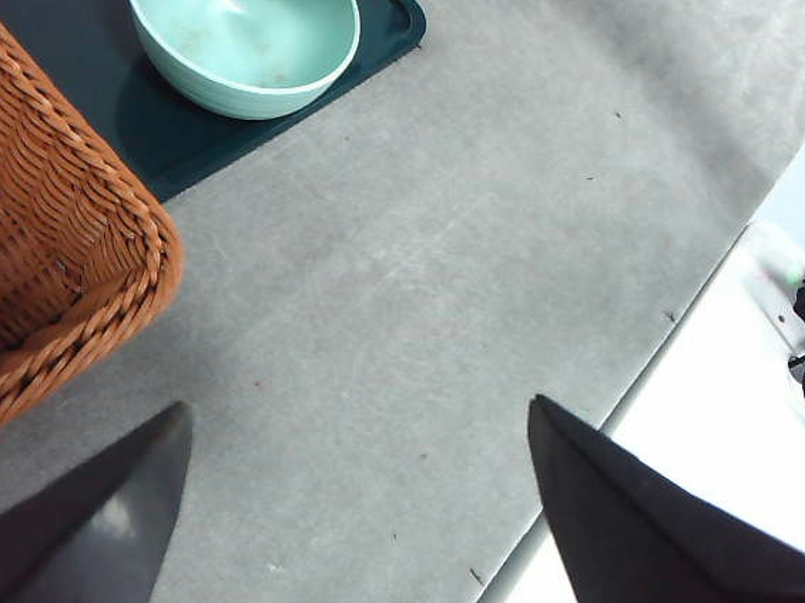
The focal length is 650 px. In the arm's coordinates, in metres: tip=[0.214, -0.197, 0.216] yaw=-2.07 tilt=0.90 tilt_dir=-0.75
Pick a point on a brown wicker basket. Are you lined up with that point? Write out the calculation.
Brown wicker basket: pixel (64, 250)
Going straight down, the gripper lands at: (235, 535)
Error right in the picture ≈ -0.090 m
Error up in the picture ≈ 0.114 m
Picture right, in the arm's axes = (cos(yaw), sin(yaw)) = (cos(-2.07), sin(-2.07)) = (-0.479, -0.878)
Picture up, in the arm's axes = (-sin(yaw), cos(yaw)) = (0.878, -0.479)
Move = error right × picture right + error up × picture up = -0.090 × (-0.479, -0.878) + 0.114 × (0.878, -0.479) = (0.143, 0.024) m
Target = tip + move = (0.214, -0.197) + (0.143, 0.024) = (0.357, -0.173) m
Length of the move = √(0.143² + 0.024²) = 0.145 m
Lined up (within 0.02 m)? 0.145 ≥ 0.02, so no
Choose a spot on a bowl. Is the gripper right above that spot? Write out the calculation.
Bowl: pixel (252, 46)
Going straight down, the gripper lands at: (235, 535)
Error right in the picture ≈ -0.016 m (measured parallel to the ground, though from here the point appears right of the landing spot)
Error up in the picture ≈ 0.270 m
Picture right, in the arm's axes = (cos(yaw), sin(yaw)) = (cos(-2.07), sin(-2.07)) = (-0.479, -0.878)
Picture up, in the arm's axes = (-sin(yaw), cos(yaw)) = (0.878, -0.479)
Move = error right × picture right + error up × picture up = -0.016 × (-0.479, -0.878) + 0.270 × (0.878, -0.479) = (0.245, -0.115) m
Target = tip + move = (0.214, -0.197) + (0.245, -0.115) = (0.459, -0.312) m
Length of the move = √(0.245² + (-0.115)²) = 0.271 m
Lined up (within 0.02 m)? 0.271 ≥ 0.02, so no
